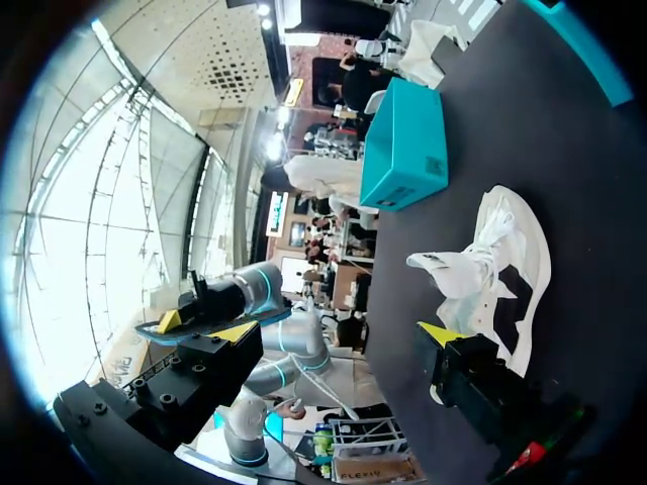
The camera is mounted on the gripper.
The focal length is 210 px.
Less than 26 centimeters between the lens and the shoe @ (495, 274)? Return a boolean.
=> True
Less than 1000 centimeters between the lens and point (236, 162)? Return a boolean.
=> True
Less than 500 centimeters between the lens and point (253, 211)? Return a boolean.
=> False
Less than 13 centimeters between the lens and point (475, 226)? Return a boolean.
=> False
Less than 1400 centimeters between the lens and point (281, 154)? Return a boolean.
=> True
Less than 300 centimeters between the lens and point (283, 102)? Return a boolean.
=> False
